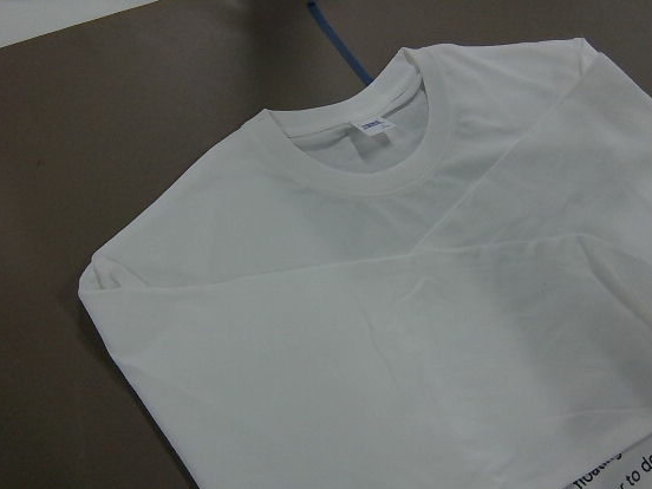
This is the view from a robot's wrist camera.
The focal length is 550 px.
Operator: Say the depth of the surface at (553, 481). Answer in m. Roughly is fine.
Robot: 0.36
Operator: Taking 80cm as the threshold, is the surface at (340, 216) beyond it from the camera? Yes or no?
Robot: no
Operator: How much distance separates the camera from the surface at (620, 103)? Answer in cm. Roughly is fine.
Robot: 52
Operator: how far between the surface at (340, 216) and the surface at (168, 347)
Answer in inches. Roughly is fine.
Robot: 6
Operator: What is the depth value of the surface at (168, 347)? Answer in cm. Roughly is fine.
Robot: 36
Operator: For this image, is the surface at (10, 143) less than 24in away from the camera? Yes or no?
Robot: yes
